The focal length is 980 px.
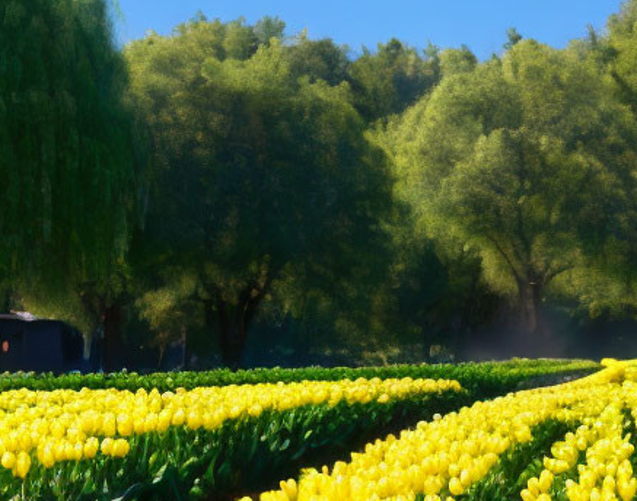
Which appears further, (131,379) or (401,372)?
(401,372)

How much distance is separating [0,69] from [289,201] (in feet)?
32.4

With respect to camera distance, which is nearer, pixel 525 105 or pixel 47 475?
pixel 47 475

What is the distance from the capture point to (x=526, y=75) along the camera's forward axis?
34.1 meters

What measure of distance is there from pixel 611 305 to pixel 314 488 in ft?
107

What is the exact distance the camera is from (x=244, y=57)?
132ft

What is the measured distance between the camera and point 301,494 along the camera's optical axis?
3084mm

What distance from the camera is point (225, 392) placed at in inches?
326

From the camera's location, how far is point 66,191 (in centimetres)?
1697

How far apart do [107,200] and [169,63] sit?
10235 mm

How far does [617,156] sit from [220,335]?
14903 millimetres

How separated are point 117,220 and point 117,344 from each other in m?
12.4

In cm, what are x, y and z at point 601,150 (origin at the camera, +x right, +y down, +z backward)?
(964, -342, -3273)

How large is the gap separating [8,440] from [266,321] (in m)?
34.8

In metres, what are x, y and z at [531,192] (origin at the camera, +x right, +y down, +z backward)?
(7.26, -1.97, -32.90)

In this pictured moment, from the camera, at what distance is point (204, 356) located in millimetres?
40264

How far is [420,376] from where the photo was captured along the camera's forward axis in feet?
51.3

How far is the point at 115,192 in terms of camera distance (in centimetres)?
1769

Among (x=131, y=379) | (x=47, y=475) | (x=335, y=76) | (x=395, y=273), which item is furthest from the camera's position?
(x=335, y=76)

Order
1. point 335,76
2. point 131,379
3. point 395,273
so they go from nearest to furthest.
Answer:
point 131,379 < point 395,273 < point 335,76

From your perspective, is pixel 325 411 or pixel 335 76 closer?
pixel 325 411

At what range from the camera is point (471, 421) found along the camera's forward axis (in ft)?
17.6

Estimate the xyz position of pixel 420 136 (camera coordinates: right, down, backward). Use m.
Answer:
(3.59, -3.99, -34.21)
